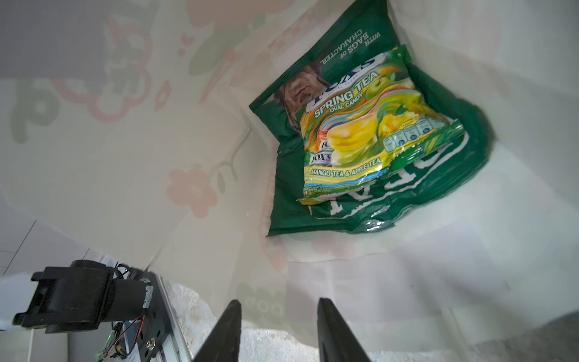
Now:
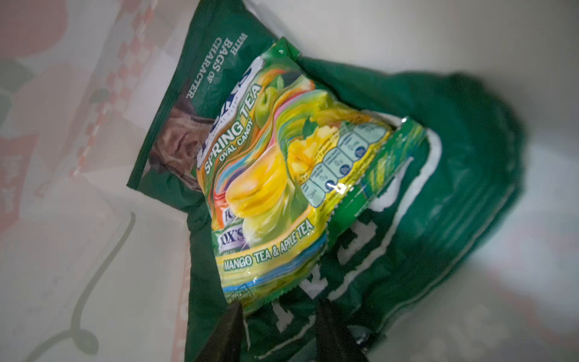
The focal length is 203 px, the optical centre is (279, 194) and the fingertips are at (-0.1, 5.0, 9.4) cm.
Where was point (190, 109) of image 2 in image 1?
[318, 71]
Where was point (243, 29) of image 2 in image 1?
[379, 29]
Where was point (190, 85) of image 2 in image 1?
[326, 55]
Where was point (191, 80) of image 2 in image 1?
[328, 51]
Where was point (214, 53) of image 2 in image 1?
[353, 39]
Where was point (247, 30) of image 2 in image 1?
[381, 31]
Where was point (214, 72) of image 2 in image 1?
[347, 52]
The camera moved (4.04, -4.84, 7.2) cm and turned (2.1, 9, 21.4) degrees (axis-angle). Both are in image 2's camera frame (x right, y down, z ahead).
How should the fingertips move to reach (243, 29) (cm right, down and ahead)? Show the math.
In image 1: (379, 29)
Lens distortion: small, but non-square pixels can throw off triangulation
Depth by eye ~ 13.3 cm
Right of the camera ~ -2.4 cm
Down from the camera ~ -10.2 cm
Offset = (right, down, depth) - fingertips = (-2.4, -10.2, 13.3) - (-0.1, 5.0, 9.4) = (-2.3, -15.2, 3.9) cm
Would closing now pinch that exact spot? no
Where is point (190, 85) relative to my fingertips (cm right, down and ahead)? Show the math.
In image 1: (326, 55)
Lens distortion: small, but non-square pixels can throw off triangulation
Depth by eye ~ 15.0 cm
Right of the camera ~ -6.6 cm
Down from the camera ~ -7.6 cm
Offset = (right, down, depth) - fingertips = (-6.6, -7.6, 15.0) - (-0.1, 5.0, 9.4) = (-6.5, -12.6, 5.6) cm
Would closing now pinch that exact spot? no
